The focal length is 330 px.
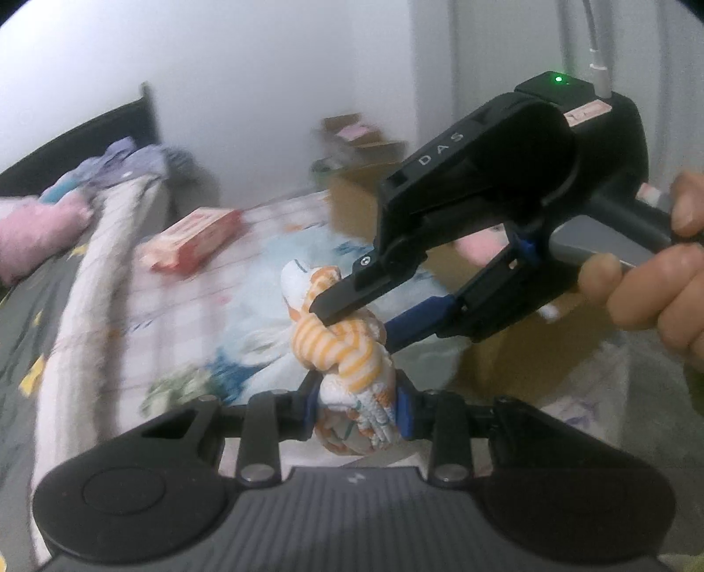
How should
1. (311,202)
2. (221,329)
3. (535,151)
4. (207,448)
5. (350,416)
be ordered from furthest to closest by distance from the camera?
1. (311,202)
2. (221,329)
3. (350,416)
4. (535,151)
5. (207,448)

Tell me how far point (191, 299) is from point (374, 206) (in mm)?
291

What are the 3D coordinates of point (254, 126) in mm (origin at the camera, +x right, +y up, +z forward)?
(-625, 1016, 1705)

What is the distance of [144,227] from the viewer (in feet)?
2.51

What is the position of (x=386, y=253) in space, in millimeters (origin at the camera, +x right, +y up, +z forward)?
(10, 16, 121)

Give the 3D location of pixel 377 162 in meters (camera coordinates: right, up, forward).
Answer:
(0.104, 0.759, 1.740)

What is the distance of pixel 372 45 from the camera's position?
1.50 metres

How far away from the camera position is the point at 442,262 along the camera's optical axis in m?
0.27

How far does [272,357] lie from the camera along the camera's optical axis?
0.816 feet

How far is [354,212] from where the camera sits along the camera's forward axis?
39.5 centimetres

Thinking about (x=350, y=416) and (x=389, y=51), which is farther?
(x=389, y=51)

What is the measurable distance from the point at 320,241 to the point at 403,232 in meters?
0.20

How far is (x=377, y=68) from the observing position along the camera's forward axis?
157.0 cm

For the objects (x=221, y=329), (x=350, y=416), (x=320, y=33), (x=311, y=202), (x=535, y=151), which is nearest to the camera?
(x=535, y=151)

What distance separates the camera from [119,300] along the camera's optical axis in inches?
17.04

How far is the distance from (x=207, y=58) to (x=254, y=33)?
305mm

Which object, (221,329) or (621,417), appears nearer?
(621,417)

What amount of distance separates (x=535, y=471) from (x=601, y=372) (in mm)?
317

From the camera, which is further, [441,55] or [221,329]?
[441,55]

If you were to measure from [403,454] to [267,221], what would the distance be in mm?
517

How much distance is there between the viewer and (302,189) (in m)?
2.04

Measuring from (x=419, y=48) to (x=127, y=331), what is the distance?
1.72 m

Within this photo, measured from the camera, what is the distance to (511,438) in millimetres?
71
